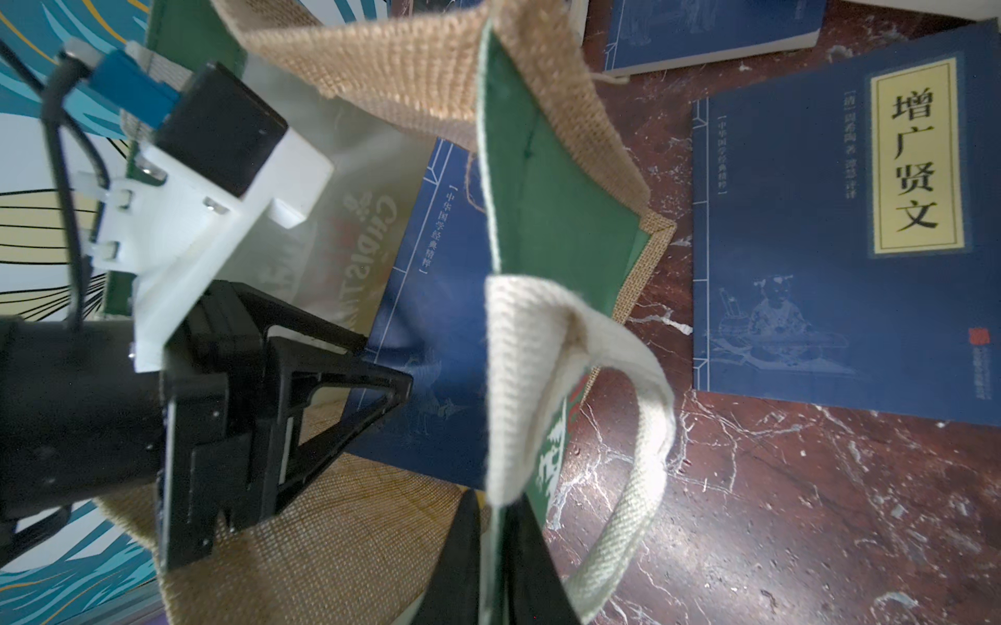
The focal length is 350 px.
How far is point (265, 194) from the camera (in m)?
0.120
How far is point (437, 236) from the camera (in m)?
0.200
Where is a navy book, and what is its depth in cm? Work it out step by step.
Pixel: (846, 196)
Edge pixels: (846, 60), (846, 407)
Span in the image = 407 - 60 = 347 px
Real span ≈ 18.4 cm
Distance = focal length * real span / span in the image = 350 * 18.4 / 347 = 18.6 cm
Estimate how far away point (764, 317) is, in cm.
21.6
